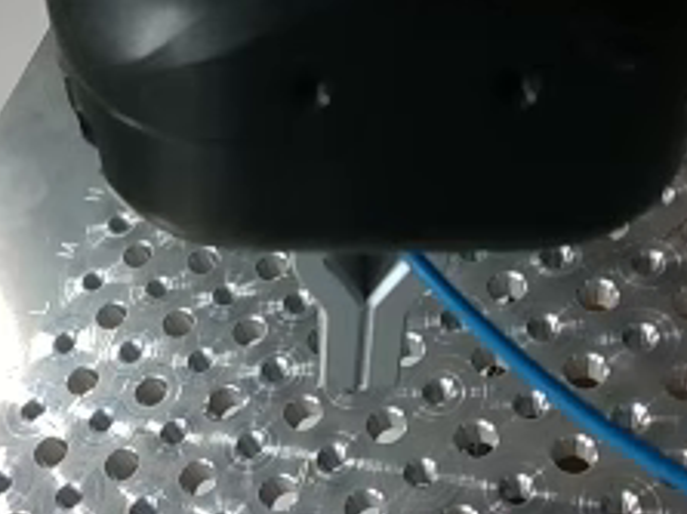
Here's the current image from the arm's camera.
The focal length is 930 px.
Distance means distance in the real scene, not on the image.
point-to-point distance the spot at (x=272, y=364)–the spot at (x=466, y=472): 2.2 in.
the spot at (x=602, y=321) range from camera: 8.4 in.
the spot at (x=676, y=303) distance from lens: 8.3 in.
